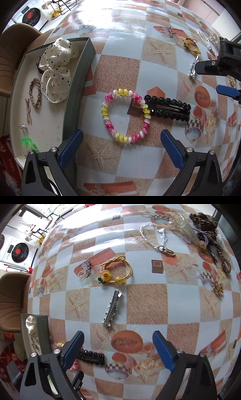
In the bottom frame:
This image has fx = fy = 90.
Query: How far does the silver hair clip seen at (112, 308) lie from the point of view of this shot?
Result: Roughly 14.6 centimeters.
Query: What's the camera depth reading for the small silver charm seen at (88, 268)?
Result: Roughly 16.5 centimeters.
Query: Point (178, 353) — depth?
Result: Roughly 6.1 centimeters.
Query: By what amount is point (77, 321) deeper than point (146, 324)?
Result: Roughly 3.1 centimeters.
